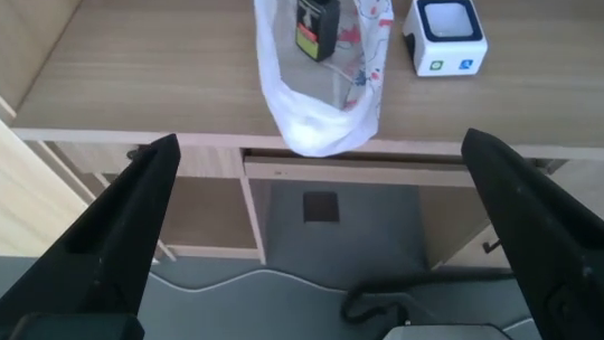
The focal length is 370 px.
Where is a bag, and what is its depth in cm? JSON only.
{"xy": [331, 121], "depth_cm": 42.6}
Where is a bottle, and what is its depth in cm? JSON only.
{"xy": [319, 3], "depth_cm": 50.1}
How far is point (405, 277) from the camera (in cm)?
109.3
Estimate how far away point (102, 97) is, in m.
0.54
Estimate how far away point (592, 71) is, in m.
0.57
